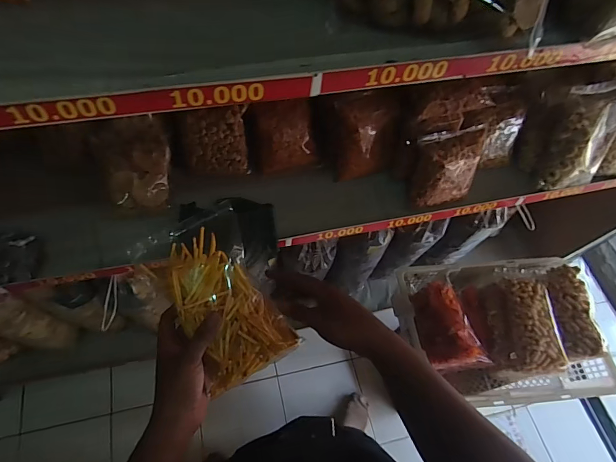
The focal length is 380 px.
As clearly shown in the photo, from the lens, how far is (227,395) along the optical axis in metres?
1.325

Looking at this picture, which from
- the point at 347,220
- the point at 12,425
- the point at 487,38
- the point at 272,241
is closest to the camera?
the point at 487,38

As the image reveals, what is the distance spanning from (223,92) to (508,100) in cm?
60.2

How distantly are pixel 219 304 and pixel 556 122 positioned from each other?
717mm

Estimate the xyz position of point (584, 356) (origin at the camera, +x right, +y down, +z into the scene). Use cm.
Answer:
(65.0, 29.6, 93.3)

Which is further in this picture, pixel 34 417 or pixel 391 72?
pixel 34 417

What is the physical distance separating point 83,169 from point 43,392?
107.4 cm

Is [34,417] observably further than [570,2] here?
Yes

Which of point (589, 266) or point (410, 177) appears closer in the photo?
point (410, 177)

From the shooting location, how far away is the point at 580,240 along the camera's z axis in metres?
1.305

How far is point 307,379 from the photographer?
55.38 inches

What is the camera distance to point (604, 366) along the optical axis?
0.959m

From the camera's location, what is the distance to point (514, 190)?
2.602ft

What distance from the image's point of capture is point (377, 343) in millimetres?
467

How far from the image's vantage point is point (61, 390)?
1.324m

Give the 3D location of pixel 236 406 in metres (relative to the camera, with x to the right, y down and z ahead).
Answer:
(-0.255, 0.628, 1.333)

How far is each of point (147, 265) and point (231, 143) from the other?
0.295 metres

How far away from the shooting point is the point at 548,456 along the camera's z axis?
1384 millimetres

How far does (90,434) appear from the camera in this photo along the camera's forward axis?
1377mm

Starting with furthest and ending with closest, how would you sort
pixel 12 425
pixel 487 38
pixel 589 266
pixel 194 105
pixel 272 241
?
pixel 589 266, pixel 12 425, pixel 272 241, pixel 487 38, pixel 194 105

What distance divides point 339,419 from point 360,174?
1010mm

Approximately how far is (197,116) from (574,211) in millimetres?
1258

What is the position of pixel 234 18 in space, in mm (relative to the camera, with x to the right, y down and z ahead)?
(-92, -264, 464)
